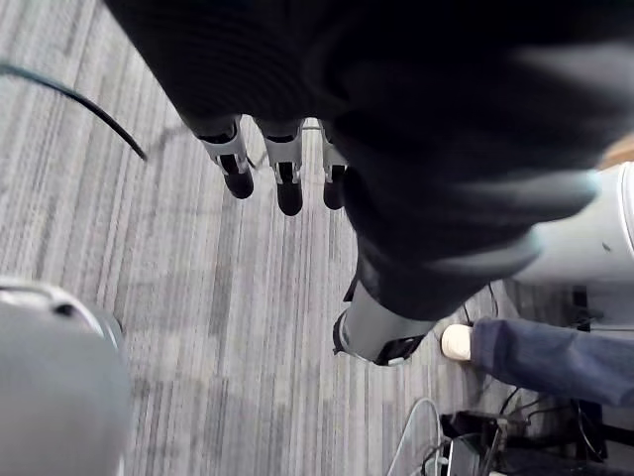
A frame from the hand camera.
1. How far are the spot at pixel (243, 384) and the spot at pixel (340, 372) from each other?
[1] 11.7 cm
[2] 50.6 cm
[3] 24.4 cm
3
2. Say the depth of the spot at pixel (437, 137).
[1] 4.8 cm
[2] 7.7 cm
1
3. Work out whether the spot at pixel (465, 361) or the spot at pixel (227, 247) is the more distant one.
[1] the spot at pixel (465, 361)
[2] the spot at pixel (227, 247)
1
4. How far is the spot at pixel (475, 369) to the spot at pixel (227, 247)?
[1] 91.8 cm
[2] 197.8 cm
[3] 19.8 cm
[4] 42.6 cm
1
5. the spot at pixel (243, 384) further from lens than the spot at pixel (340, 372)
[1] Yes
[2] No
2
6. The spot at pixel (265, 385) and the spot at pixel (465, 361): distance?
[1] 97.5 cm
[2] 69.3 cm
2
7. Please compare the spot at pixel (265, 385) and the spot at pixel (475, 369) and say which is nearer to the camera.
[1] the spot at pixel (265, 385)
[2] the spot at pixel (475, 369)
1
